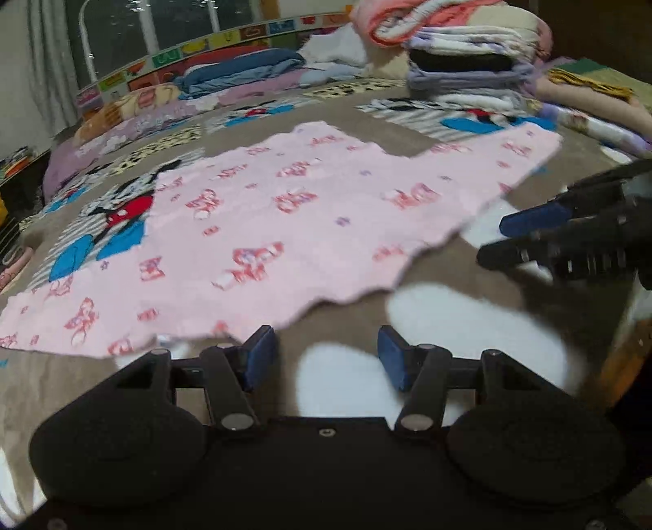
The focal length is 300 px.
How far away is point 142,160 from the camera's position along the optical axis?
613mm

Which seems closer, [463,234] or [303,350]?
[303,350]

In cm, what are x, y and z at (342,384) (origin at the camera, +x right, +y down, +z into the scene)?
(0.7, 5.6, 13.3)

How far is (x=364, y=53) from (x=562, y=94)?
1.007m

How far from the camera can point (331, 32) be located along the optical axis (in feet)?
4.708

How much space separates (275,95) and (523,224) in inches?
42.11

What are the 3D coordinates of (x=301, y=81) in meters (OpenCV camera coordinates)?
(-0.101, -0.702, 1.023)

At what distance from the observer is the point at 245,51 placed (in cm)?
133.1

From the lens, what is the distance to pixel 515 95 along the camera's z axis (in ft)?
1.498

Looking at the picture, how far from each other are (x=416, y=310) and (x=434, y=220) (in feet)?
0.275

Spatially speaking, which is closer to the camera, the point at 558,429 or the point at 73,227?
the point at 558,429

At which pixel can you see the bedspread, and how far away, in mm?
(333,333), 156 mm

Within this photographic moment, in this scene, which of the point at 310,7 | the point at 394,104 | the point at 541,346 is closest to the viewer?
the point at 541,346

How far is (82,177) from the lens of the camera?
2.498ft

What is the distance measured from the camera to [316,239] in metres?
0.213

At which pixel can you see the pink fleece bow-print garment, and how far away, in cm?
(285, 212), 24.9 cm

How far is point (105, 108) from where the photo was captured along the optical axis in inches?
39.60

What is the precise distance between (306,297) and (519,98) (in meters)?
0.599

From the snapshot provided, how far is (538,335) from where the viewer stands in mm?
129
